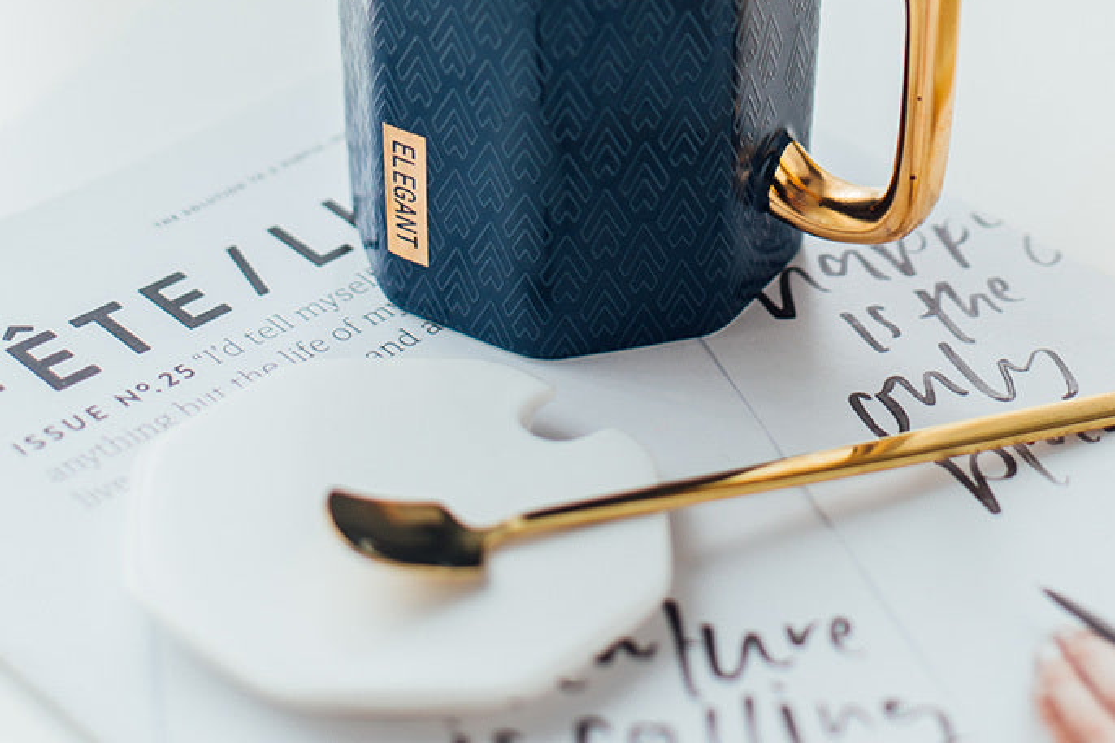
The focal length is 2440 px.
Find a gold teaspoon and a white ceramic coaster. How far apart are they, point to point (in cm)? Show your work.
Gold teaspoon: pixel (912, 447), depth ~ 41.9 cm
White ceramic coaster: pixel (366, 612), depth ~ 38.1 cm
Difference across the image ~ 9.2 cm
Depth difference = 41.9 - 38.1 = 3.8 cm
Straight-line distance = sqrt(difference across the image**2 + depth difference**2) = sqrt(9.2**2 + 3.8**2) = 10.0 cm
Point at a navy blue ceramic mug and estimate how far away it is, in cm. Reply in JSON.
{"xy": [605, 20], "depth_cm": 40.4}
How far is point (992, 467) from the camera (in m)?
0.42
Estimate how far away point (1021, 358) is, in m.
0.45
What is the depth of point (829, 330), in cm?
45.6
